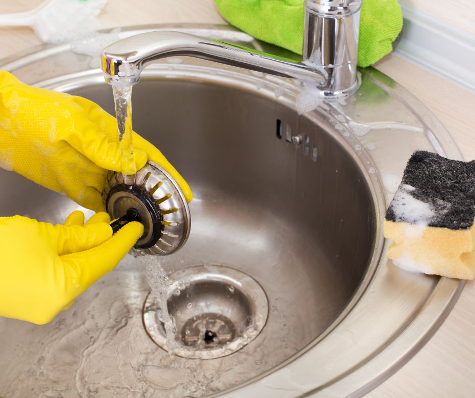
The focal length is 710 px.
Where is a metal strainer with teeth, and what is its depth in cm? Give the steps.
Pixel: (149, 208)
Endpoints: (115, 171), (182, 245)
Size in the image = sqrt((182 - 115)**2 + (245 - 171)**2) = 100 px
Actual size ~ 7.7 cm
Depth = focal length * actual size / size in the image = 710 * 7.7 / 100 = 54.7 cm
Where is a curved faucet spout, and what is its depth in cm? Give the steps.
Pixel: (188, 44)
Endpoints: (102, 52), (326, 73)
Size in the image = sqrt((326 - 102)**2 + (73 - 52)**2) = 225 px
Actual size ~ 15.7 cm
Depth = focal length * actual size / size in the image = 710 * 15.7 / 225 = 49.5 cm
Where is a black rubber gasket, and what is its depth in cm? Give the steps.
Pixel: (147, 206)
Endpoints: (123, 184), (159, 238)
Size in the image = sqrt((159 - 123)**2 + (238 - 184)**2) = 65 px
Actual size ~ 5.0 cm
Depth = focal length * actual size / size in the image = 710 * 5.0 / 65 = 54.6 cm
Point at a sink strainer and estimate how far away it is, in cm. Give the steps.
Pixel: (209, 311)
Endpoints: (143, 322), (267, 302)
Size in the image = sqrt((267 - 143)**2 + (322 - 302)**2) = 126 px
Actual size ~ 12.0 cm
Depth = focal length * actual size / size in the image = 710 * 12.0 / 126 = 67.6 cm
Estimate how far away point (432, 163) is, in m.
0.50
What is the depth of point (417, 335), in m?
0.44
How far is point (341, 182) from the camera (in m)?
0.60
